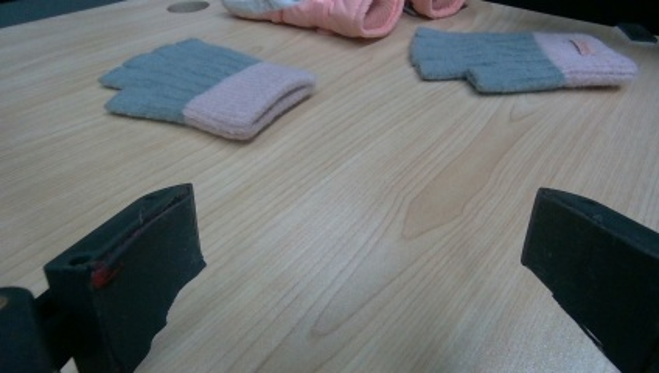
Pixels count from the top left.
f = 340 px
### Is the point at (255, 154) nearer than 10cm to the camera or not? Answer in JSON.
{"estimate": false}

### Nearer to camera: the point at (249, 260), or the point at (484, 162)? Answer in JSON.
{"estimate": "point at (249, 260)"}

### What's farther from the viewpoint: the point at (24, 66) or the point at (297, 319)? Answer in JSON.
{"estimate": "point at (24, 66)"}

